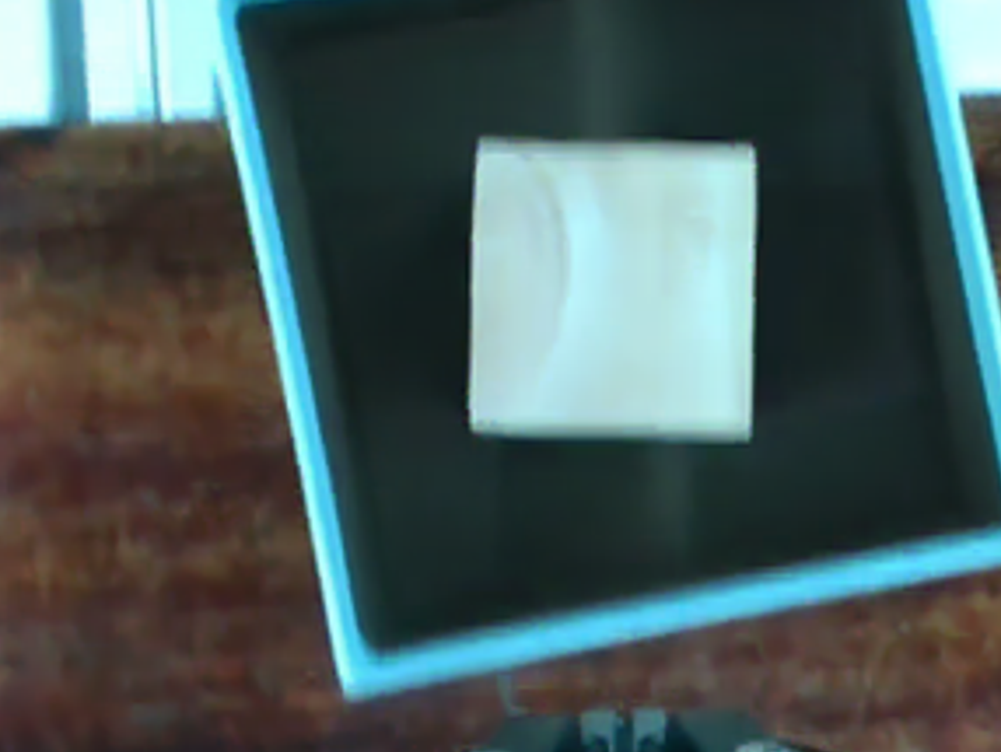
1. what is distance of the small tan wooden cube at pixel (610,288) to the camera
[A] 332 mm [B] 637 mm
[A]
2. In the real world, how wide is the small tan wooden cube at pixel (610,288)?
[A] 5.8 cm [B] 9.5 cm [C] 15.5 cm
[A]
